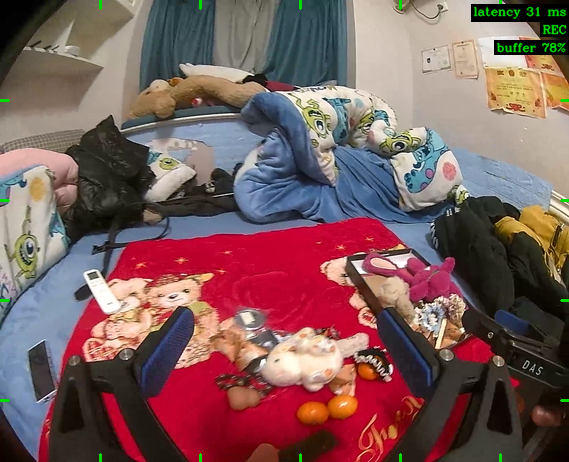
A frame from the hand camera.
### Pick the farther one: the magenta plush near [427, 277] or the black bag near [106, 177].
black bag

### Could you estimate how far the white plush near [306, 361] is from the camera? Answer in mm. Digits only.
245

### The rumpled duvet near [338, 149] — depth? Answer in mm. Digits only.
912

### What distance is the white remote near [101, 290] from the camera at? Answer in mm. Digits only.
371

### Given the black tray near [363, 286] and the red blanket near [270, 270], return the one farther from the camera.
red blanket

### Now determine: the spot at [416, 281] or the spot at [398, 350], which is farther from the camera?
spot at [416, 281]

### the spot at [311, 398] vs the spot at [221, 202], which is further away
spot at [221, 202]

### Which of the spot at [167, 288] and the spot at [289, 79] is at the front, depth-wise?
spot at [167, 288]

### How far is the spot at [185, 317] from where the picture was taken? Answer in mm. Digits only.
97

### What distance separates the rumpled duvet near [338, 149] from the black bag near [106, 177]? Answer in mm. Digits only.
1027

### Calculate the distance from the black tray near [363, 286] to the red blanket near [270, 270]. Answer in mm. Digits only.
225

